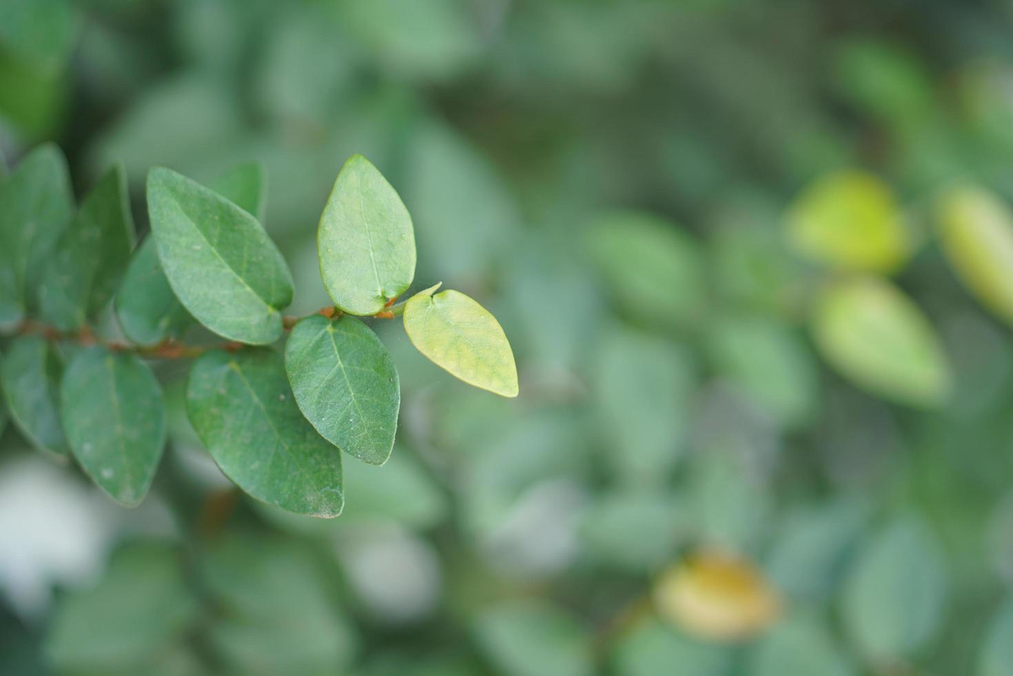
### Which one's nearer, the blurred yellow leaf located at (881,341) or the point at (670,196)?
blurred yellow leaf located at (881,341)

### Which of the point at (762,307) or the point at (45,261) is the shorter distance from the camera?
point at (45,261)

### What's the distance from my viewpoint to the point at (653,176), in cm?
28.2

